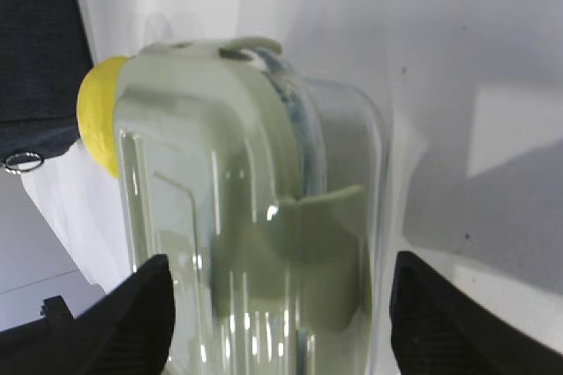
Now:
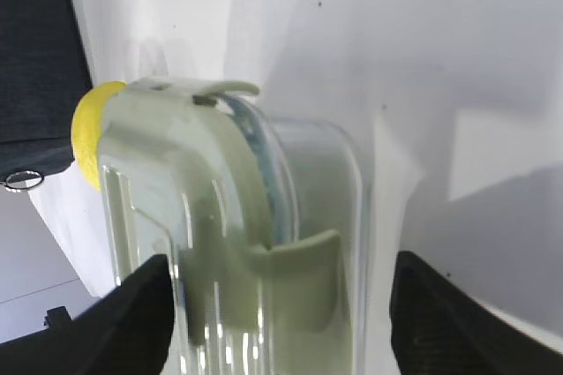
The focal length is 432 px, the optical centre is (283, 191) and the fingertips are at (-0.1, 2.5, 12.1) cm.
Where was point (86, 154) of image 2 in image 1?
[93, 129]
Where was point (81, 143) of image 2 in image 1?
[87, 118]
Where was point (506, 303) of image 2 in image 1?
[528, 276]
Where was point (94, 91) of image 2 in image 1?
[101, 65]
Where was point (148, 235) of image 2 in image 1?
[167, 199]
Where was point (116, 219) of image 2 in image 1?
[132, 186]
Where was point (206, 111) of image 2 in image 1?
[234, 63]
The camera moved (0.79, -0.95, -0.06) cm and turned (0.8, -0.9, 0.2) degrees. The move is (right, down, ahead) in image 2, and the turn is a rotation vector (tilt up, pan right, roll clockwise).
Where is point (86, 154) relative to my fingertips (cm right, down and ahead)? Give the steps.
Match in image 1: (93, 129)
Lens distortion: small
Corrected for the turn = (93, 129) rotated by (-0.8, 0.9, -0.2) degrees = (101, 136)
Disparity in y = 136 - 154 = -18 px
Pixels from centre = 136 - 191 = -55 px
Depth = (focal length * move down - pixels from centre * move ahead) / disparity = (432 * (-0.95) - (-55) * (-0.06)) / (-18) = (-410.4 - 3.3) / (-18) = -413.7 / (-18) = 23.0 cm
Right of the camera ≈ -10.3 cm
Down from the camera ≈ -1.9 cm
Offset = (right, down, depth) - fingertips = (-10.3, -1.9, 23.0) - (-0.1, 2.5, 12.1) = (-10.2, -4.4, 10.9) cm
Between the fingers? no
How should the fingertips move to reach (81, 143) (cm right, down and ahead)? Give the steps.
Match in image 1: (87, 118)
Lens distortion: small
Corrected for the turn = (87, 118) rotated by (-0.8, 0.9, -0.2) degrees = (95, 125)
Disparity in y = 125 - 143 = -18 px
Pixels from centre = 125 - 191 = -66 px
Depth = (focal length * move down - pixels from centre * move ahead) / disparity = (432 * (-0.95) - (-66) * (-0.06)) / (-18) = (-410.4 - 3.96) / (-18) = -414.36 / (-18) = 23.0 cm
Right of the camera = (x - centre x) * depth / focal length = (81 - 283) * 23.0 / 432 = -10.8 cm
Down from the camera = (y - centre y) * depth / focal length = (143 - 191) * 23.0 / 432 = -2.6 cm
Offset = (right, down, depth) - fingertips = (-10.8, -2.6, 23.0) - (-0.1, 2.5, 12.1) = (-10.7, -5.1, 10.9) cm
Between the fingers? no
